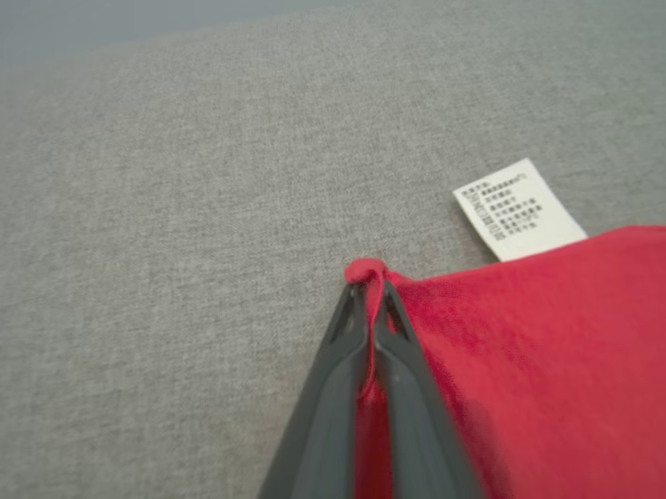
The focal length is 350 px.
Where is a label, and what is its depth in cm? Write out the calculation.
Position in the image: (519, 208)
Edge pixels: (488, 174), (545, 250)
Span in pixels = sqrt((545 - 488)^2 + (250 - 174)^2) = 95 px
True span: about 3.0 cm
Distance = focal length * true span / span in pixels = 350 * 3.0 / 95 = 11.1 cm
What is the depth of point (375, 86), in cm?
15.1
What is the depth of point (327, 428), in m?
0.060
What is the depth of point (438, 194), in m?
0.117
